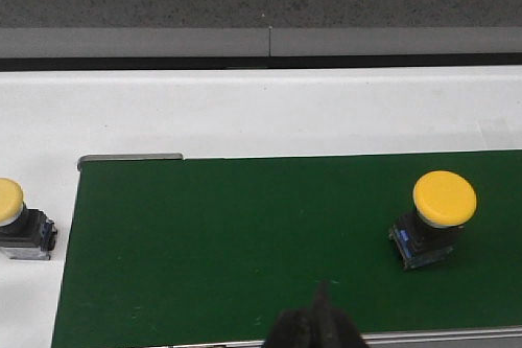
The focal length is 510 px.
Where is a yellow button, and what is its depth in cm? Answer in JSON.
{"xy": [445, 198], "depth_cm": 32.0}
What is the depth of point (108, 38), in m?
0.503
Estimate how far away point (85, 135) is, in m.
0.489
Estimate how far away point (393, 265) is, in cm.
36.8
